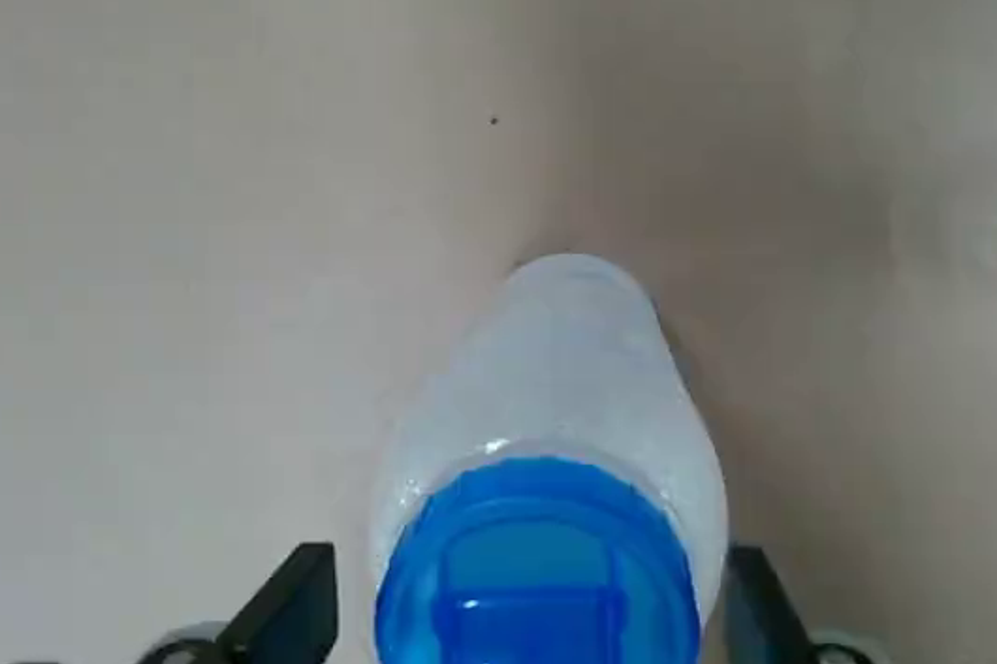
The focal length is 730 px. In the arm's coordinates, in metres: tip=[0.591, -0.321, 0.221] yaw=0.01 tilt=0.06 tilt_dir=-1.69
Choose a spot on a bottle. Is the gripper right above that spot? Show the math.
Bottle: at (555, 399)
Spot straight below the gripper: (534, 561)
Offset right in the picture ≈ 0.005 m
Offset up in the picture ≈ 0.033 m
Picture right, in the arm's axes = (cos(yaw), sin(yaw)) = (cos(0.01), sin(0.01)) = (1.000, 0.010)
Picture up, in the arm's axes = (-sin(yaw), cos(yaw)) = (-0.010, 1.000)
Move = offset right × picture right + offset up × picture up = 0.005 × (1.000, 0.010) + 0.033 × (-0.010, 1.000) = (0.005, 0.033) m
Target = tip + move = (0.591, -0.321) + (0.005, 0.033) = (0.596, -0.288) m
Length of the move = √(0.005² + 0.033²) = 0.033 m
Lined up (within 0.02 m)? 0.033 ≥ 0.02, so no
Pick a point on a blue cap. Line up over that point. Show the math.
Blue cap: at (533, 604)
Spot straight below the gripper: (534, 561)
Offset right in the picture ≈ 0.003 m
Offset up in the picture ≈ 0.010 m, after correcting for the viewing angle (in raw pixels, the point is below the landing spot)
Picture right, in the arm's axes = (cos(yaw), sin(yaw)) = (cos(0.01), sin(0.01)) = (1.000, 0.010)
Picture up, in the arm's axes = (-sin(yaw), cos(yaw)) = (-0.010, 1.000)
Move = offset right × picture right + offset up × picture up = 0.003 × (1.000, 0.010) + 0.010 × (-0.010, 1.000) = (0.003, 0.010) m
Target = tip + move = (0.591, -0.321) + (0.003, 0.010) = (0.594, -0.311) m
Length of the move = √(0.003² + 0.010²) = 0.010 m
Lined up already (within 0.02 m)? 0.010 < 0.02, so yes
